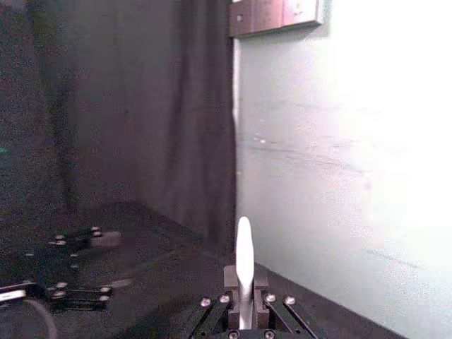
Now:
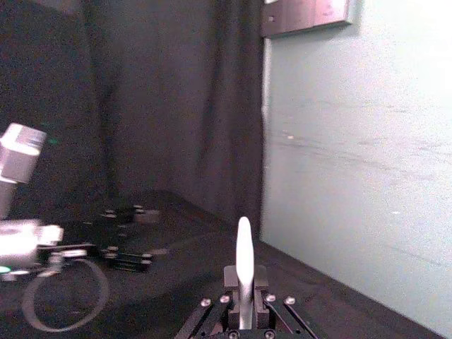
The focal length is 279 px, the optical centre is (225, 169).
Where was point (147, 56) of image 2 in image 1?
[106, 56]
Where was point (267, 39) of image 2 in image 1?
[235, 39]
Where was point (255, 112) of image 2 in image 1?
[225, 115]
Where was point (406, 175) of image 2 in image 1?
[380, 178]
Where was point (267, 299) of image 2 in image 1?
on the gripper
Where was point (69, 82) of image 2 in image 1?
[12, 84]
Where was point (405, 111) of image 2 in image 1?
[378, 113]
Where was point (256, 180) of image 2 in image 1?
[229, 186]
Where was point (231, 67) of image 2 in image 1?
[198, 68]
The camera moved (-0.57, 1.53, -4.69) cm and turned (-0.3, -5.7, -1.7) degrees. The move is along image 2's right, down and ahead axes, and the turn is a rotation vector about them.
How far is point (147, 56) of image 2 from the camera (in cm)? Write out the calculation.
Match in image 1: (106, 56)
Lens distortion: small
Without the rotation = (106, 56) rotated by (0.3, 5.7, 1.7) degrees = (141, 55)
Parallax in x = 141 − 147 = -6 px, too small to triangulate
Depth by eye ≈ 75.8 cm
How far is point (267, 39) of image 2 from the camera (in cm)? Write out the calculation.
Match in image 1: (235, 39)
Lens distortion: small
Without the rotation = (235, 39) rotated by (0.3, 5.7, 1.7) degrees = (267, 37)
Parallax in y = 37 − 39 = -2 px, too small to triangulate
Depth by eye ≈ 84.9 cm
